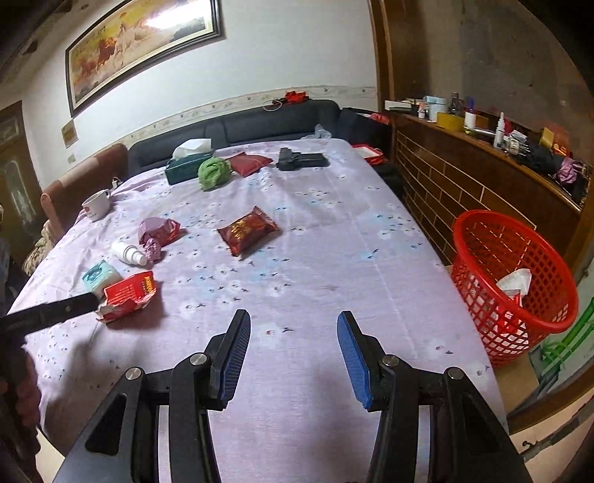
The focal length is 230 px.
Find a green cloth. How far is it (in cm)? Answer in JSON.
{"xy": [214, 171], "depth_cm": 44.4}
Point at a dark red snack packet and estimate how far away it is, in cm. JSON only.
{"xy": [247, 230], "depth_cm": 27.0}
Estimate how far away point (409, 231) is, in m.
0.268
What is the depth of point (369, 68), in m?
1.235
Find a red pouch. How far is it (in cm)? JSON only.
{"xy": [250, 163], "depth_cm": 51.6}
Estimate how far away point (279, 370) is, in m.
0.160
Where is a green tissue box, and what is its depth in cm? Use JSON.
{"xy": [186, 167], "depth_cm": 52.3}
